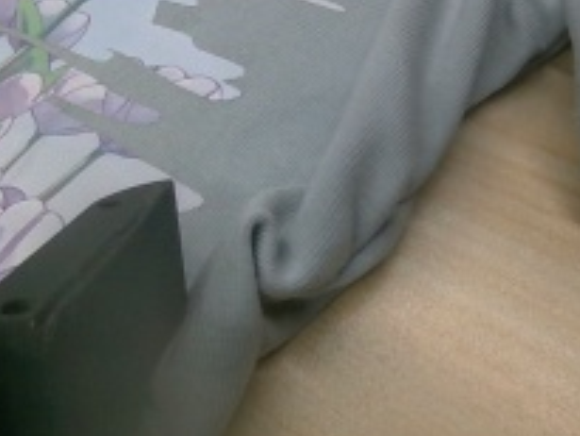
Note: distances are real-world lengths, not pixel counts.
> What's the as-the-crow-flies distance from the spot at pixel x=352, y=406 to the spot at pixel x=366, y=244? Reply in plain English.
The distance is about 0.024 metres.
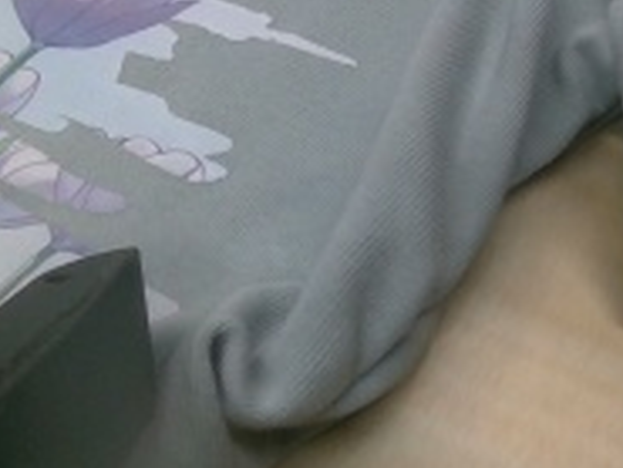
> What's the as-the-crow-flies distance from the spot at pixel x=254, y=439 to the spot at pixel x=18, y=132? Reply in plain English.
The distance is about 0.070 metres.
